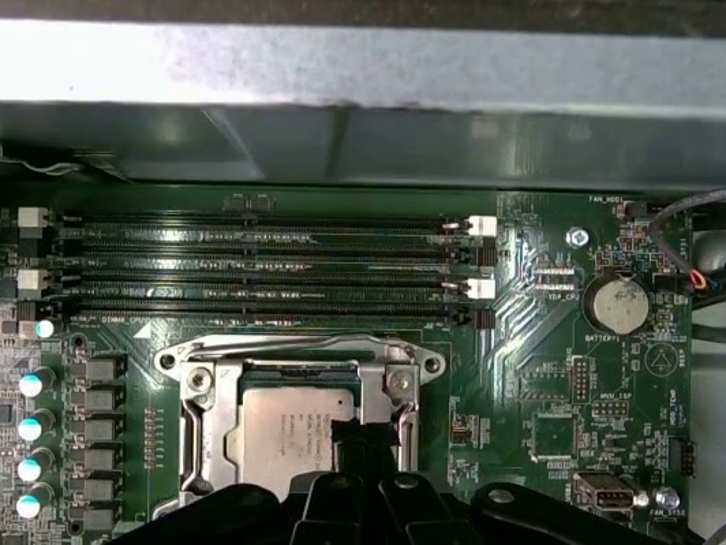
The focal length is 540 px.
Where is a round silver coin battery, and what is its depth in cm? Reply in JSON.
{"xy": [616, 305], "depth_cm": 19.0}
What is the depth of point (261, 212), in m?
0.191
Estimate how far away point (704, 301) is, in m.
0.207
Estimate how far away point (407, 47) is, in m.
0.045
